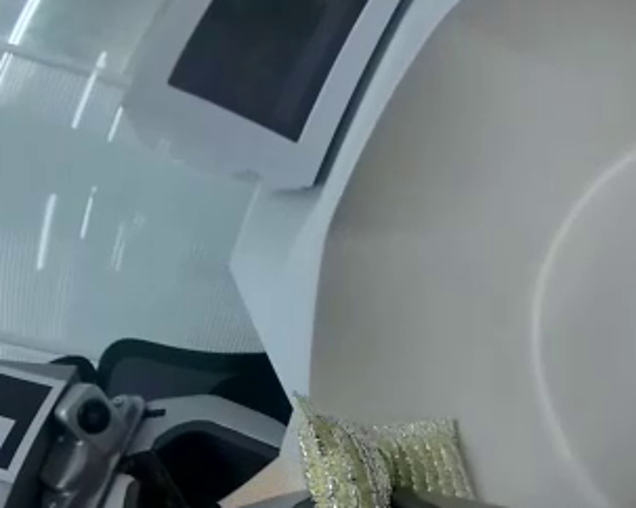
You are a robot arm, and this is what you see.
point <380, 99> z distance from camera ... 382 mm.
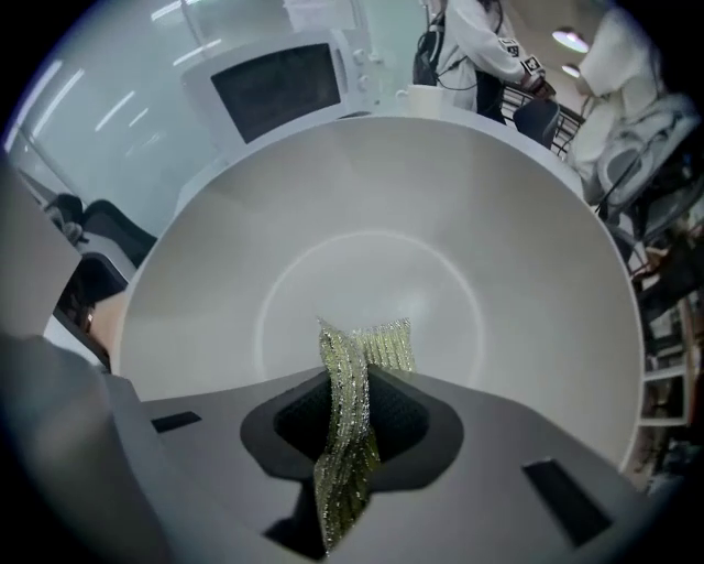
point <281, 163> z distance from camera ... 123 mm.
